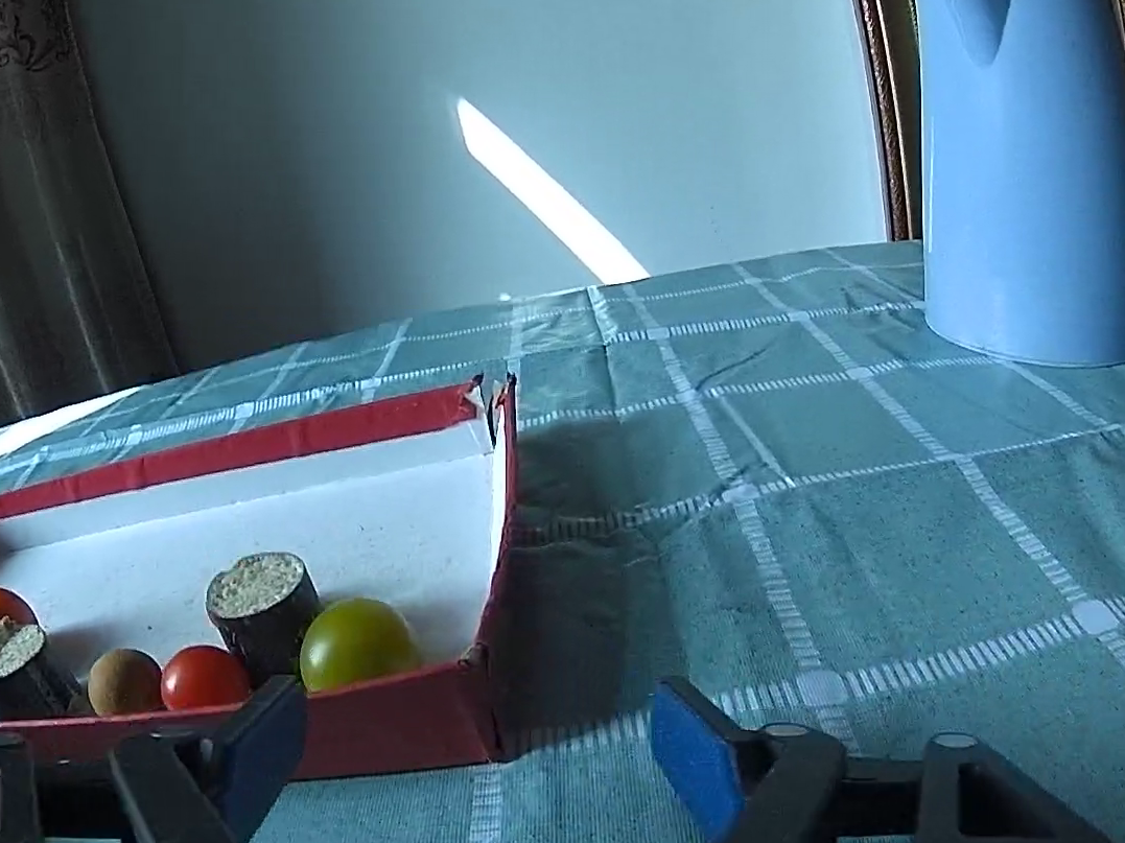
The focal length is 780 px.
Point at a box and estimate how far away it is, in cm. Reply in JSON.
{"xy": [392, 498], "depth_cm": 34.1}
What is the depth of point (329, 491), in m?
0.359
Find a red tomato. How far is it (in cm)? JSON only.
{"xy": [201, 677], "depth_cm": 22.0}
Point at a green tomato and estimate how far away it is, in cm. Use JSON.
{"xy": [357, 639], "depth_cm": 20.8}
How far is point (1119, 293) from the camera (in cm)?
29.8
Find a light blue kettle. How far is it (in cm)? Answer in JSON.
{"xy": [1036, 187], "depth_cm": 29.8}
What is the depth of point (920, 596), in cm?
20.8
